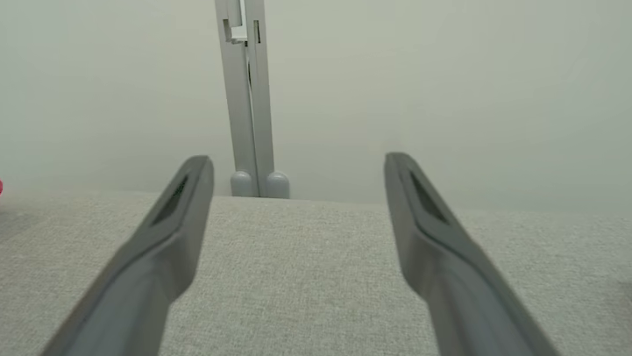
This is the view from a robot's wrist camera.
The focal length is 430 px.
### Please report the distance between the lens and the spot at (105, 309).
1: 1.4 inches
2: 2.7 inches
2

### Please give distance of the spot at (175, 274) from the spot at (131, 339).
0.8 inches

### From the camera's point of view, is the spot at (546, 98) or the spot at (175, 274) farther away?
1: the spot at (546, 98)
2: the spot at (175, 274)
1

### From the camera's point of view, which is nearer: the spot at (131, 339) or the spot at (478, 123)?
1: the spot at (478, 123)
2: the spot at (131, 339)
2

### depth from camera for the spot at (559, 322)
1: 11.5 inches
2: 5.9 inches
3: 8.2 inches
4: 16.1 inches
1

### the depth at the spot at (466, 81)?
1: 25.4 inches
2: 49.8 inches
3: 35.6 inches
1

